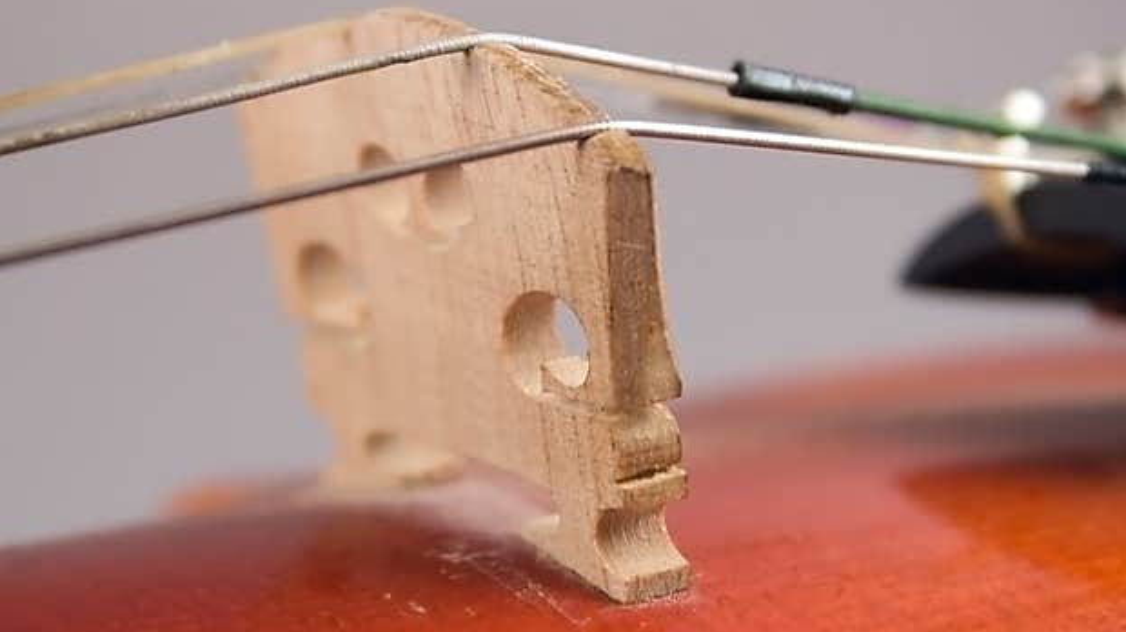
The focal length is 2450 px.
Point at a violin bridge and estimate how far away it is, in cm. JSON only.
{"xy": [480, 293], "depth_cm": 14.9}
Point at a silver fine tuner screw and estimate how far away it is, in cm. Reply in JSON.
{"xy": [1117, 88], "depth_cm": 19.3}
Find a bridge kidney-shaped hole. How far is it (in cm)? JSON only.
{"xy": [545, 344], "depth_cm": 14.9}
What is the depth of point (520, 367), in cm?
14.8
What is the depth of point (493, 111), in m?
0.14
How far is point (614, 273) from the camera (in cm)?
13.6
